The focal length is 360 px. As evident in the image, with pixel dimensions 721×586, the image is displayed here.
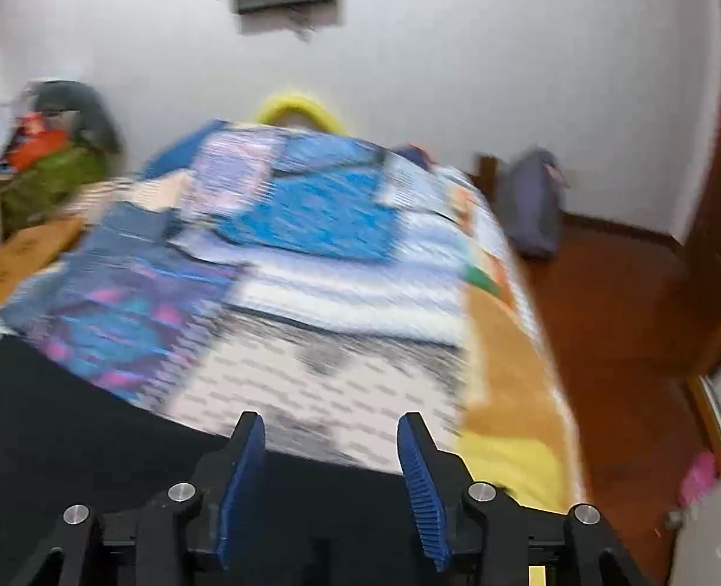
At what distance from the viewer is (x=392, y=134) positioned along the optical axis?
145.8 cm

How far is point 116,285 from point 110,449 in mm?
243

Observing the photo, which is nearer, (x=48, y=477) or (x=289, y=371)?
(x=48, y=477)

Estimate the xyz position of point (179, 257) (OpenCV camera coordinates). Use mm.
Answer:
(-221, -48, 411)

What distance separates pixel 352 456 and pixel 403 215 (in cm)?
35.3

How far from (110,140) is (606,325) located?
226.6cm

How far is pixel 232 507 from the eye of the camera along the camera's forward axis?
0.222ft

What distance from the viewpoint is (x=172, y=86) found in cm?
128.6

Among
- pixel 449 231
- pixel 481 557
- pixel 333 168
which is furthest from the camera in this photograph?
pixel 333 168

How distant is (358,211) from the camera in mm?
524

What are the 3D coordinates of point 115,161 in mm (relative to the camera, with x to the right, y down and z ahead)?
(-1233, -725, 1492)

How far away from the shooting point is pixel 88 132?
125.1 centimetres

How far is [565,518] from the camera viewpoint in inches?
2.53

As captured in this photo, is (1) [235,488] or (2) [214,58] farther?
(2) [214,58]

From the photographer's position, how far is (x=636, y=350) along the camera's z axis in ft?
3.41

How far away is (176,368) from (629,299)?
5.298 feet

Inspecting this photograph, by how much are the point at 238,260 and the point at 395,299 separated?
0.20 metres

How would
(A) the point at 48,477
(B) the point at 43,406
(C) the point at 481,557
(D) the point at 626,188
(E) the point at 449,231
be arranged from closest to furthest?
(C) the point at 481,557
(A) the point at 48,477
(B) the point at 43,406
(E) the point at 449,231
(D) the point at 626,188

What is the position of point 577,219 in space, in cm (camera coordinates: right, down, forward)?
(112.1, -40.5, 162.2)

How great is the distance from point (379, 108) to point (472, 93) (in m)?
0.40

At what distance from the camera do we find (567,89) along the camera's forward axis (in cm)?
122.0

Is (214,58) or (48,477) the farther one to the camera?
(214,58)

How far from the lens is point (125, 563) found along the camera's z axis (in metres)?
0.05
